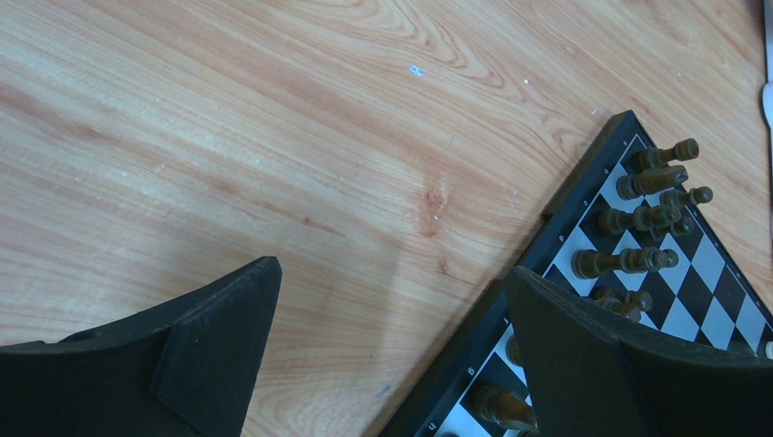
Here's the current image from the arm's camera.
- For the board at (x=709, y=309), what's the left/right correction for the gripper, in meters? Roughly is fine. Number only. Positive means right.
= +0.23
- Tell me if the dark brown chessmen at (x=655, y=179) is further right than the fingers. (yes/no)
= yes
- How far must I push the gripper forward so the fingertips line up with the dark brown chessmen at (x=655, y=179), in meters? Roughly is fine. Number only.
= 0.09
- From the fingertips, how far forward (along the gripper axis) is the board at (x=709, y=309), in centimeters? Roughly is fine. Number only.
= 5
